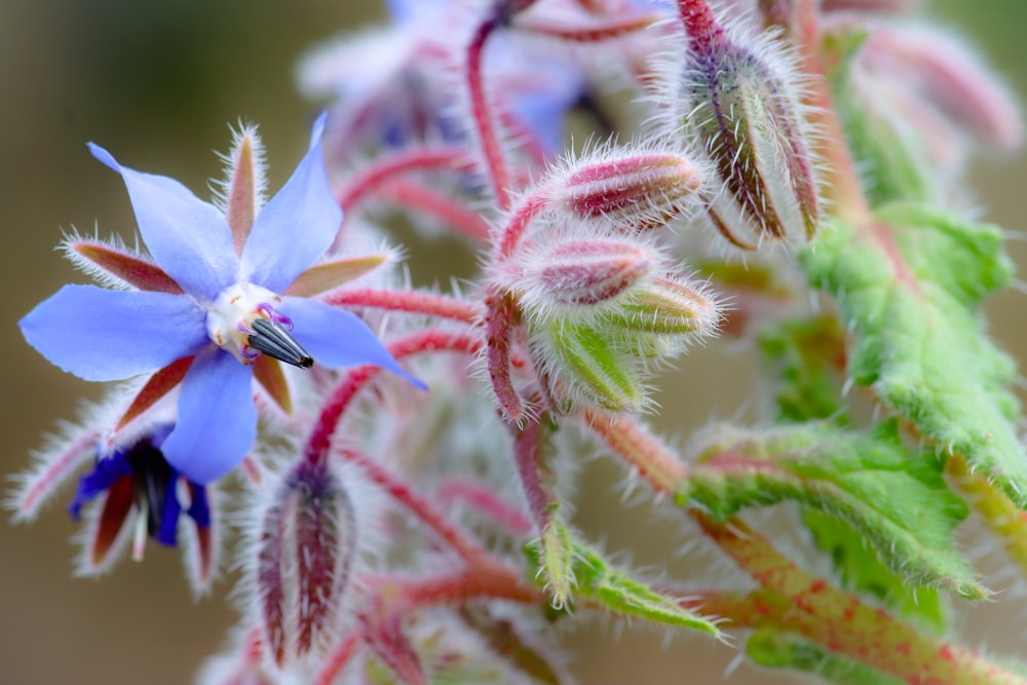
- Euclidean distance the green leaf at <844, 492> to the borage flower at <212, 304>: 0.044 m
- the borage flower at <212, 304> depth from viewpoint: 0.107 m
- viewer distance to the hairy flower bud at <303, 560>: 0.115 m
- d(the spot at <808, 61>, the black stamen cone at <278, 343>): 0.047 m
